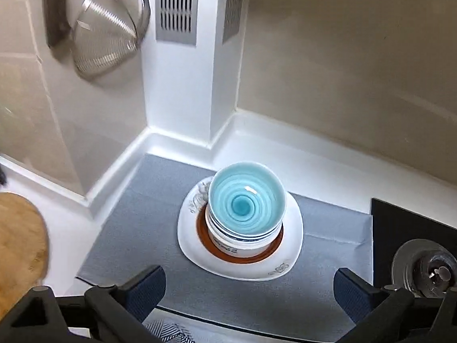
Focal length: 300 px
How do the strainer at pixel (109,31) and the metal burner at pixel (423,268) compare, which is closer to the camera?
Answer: the strainer
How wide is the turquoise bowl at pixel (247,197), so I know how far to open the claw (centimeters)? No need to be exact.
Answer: 12 cm
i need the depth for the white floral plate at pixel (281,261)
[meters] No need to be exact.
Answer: 0.48 m
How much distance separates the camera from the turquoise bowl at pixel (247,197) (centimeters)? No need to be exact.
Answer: 48 cm
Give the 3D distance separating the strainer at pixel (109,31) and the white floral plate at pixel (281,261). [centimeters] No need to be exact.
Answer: 43 cm
